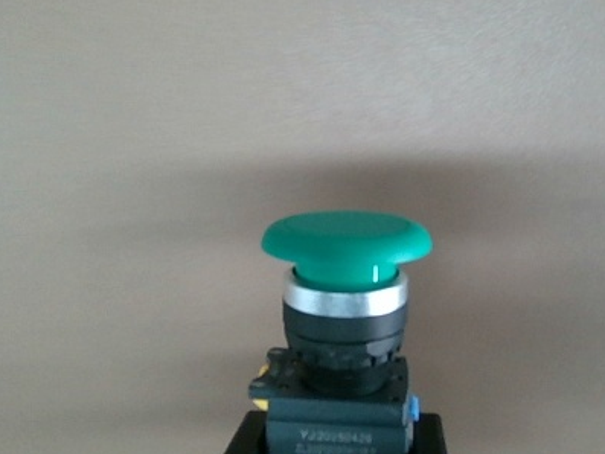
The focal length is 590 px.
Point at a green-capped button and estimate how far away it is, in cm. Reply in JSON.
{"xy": [342, 250], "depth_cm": 13.3}
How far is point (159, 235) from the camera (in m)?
0.229
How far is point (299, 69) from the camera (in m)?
0.214
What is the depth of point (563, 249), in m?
0.220
